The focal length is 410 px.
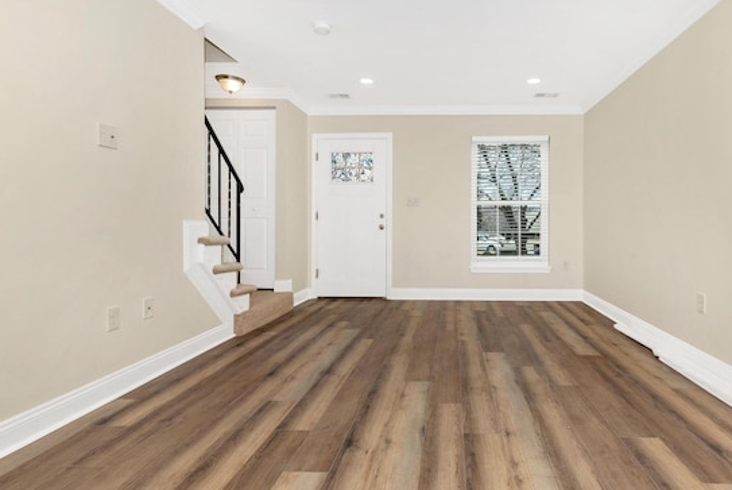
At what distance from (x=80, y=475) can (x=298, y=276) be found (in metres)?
3.58

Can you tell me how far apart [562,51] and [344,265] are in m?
3.39

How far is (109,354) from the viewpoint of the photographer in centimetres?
228

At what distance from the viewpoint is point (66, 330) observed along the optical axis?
2.02 m

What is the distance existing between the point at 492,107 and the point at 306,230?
112 inches

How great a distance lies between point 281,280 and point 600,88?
408 cm

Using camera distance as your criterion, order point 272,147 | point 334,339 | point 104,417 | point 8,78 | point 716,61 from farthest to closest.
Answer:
point 272,147 → point 334,339 → point 716,61 → point 104,417 → point 8,78

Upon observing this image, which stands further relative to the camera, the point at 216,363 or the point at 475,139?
the point at 475,139

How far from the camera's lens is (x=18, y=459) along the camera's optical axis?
1681 mm

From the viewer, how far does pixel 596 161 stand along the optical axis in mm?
4680

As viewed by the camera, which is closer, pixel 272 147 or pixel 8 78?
pixel 8 78

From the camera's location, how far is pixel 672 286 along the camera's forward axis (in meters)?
3.08

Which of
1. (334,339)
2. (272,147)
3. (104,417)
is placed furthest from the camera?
(272,147)

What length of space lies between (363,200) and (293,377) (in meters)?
3.18

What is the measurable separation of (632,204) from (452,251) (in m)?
2.10

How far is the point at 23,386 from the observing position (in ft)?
5.95

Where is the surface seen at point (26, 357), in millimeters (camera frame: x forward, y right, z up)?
(1829, -1480, -487)

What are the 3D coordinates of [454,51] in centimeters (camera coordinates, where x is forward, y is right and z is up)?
(351, 77, 167)

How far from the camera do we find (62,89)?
199 centimetres

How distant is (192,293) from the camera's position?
300 cm

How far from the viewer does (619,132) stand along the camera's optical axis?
4.06 m

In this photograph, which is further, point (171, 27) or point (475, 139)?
point (475, 139)

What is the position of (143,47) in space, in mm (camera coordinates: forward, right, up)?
(2517, -1359, 1205)
